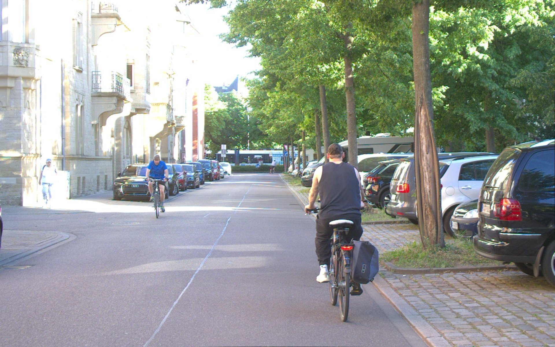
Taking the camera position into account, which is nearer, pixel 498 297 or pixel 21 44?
pixel 498 297

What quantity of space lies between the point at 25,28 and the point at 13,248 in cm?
1691

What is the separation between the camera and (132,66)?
5380 cm

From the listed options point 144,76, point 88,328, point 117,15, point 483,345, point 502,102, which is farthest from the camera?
point 144,76

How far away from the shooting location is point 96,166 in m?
43.0

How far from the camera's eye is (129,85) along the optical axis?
4583 cm

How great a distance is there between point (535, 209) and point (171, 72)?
55.7m

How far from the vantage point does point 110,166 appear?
4670cm

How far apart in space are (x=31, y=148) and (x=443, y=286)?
23.4 m

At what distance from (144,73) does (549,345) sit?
47.5 meters

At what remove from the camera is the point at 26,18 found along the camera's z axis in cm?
3298

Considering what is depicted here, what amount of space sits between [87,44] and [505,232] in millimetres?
32962

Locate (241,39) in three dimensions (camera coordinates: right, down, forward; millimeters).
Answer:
(-1388, -5271, 40257)

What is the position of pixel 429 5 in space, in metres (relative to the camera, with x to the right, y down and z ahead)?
(2.22, -2.36, 14.34)

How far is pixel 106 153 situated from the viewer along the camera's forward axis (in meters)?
45.6

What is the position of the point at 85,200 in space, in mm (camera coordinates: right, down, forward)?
(-6918, 1109, 36070)

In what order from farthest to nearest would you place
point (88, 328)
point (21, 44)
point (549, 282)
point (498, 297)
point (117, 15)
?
point (117, 15), point (21, 44), point (549, 282), point (498, 297), point (88, 328)

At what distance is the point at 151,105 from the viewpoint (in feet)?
178

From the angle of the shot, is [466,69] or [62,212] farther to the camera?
[466,69]

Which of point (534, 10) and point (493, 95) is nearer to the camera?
point (534, 10)

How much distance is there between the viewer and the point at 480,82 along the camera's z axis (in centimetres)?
3336

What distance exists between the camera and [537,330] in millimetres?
8972

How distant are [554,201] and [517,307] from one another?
1594 millimetres
